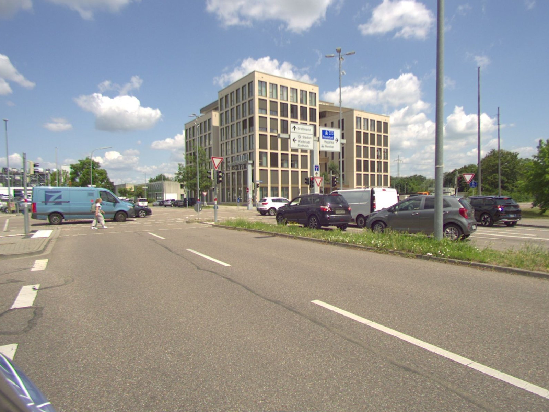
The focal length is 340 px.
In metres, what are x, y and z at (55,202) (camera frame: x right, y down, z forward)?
(-13.44, -0.20, 21.53)

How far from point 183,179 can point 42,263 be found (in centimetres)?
5690

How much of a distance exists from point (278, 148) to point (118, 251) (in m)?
64.0

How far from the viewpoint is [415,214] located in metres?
11.2

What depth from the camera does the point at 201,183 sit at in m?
63.5

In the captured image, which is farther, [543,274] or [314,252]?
[314,252]

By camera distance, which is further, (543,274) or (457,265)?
(457,265)

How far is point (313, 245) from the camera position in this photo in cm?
1041

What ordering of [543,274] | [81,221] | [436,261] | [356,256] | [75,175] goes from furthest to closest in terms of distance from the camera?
[75,175], [81,221], [356,256], [436,261], [543,274]

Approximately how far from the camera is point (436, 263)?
6.95m

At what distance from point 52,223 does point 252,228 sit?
1419 centimetres

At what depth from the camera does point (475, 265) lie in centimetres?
626

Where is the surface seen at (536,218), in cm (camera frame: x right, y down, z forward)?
(1741, 82, 2213)

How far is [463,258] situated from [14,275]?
9.12 meters

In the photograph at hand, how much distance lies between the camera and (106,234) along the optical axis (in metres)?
16.3

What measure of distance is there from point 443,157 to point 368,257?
2.88m

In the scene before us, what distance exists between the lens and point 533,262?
6.05 m

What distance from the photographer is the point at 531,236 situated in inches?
550

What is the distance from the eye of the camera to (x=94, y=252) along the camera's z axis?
33.1 ft

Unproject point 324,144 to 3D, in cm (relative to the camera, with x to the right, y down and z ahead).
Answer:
(374, -449, 2562)

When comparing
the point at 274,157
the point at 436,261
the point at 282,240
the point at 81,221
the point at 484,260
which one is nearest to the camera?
the point at 484,260

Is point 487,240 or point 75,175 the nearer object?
point 487,240

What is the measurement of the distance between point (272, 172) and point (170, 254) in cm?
6263
